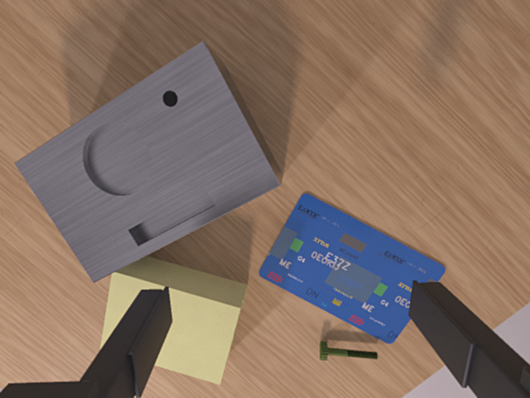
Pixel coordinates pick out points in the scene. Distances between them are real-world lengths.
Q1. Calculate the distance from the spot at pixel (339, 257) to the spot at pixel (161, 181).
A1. 99 mm.

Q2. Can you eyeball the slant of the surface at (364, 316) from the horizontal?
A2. 0 degrees.

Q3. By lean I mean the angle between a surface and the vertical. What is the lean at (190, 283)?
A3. 0 degrees.

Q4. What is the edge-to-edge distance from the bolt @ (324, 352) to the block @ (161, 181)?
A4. 93 mm.

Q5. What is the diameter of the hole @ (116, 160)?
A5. 30 mm.

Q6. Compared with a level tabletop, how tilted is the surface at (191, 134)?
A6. 0 degrees.

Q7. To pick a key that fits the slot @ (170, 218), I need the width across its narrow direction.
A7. 8 mm.

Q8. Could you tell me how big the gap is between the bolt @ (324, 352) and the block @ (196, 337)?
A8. 48 mm.

